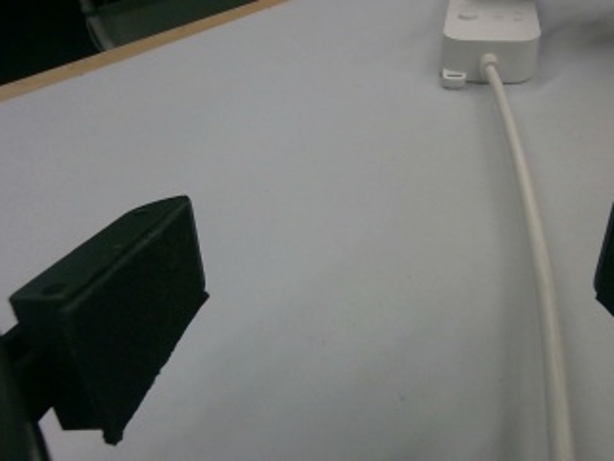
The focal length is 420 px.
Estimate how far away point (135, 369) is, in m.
0.068
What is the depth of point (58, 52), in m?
1.417
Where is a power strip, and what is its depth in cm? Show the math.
Position in the image: (492, 33)
Edge pixels: (442, 44), (538, 44)
Span in pixels = 538 - 442 = 96 px
Physical span ≈ 6.5 cm
Distance from the camera = focal length * physical span / span in pixels = 420 * 6.5 / 96 = 28.4 cm
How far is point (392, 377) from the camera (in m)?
0.157
